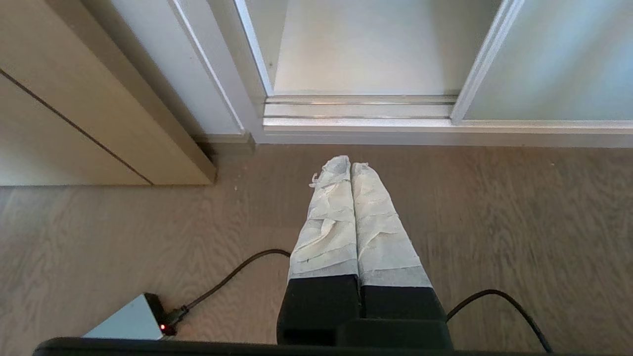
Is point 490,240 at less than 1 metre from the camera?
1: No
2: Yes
2

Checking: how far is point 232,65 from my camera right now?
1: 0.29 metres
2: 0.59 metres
2

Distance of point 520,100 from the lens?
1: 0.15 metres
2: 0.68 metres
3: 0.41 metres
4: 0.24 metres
2

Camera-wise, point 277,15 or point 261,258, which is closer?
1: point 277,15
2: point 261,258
2

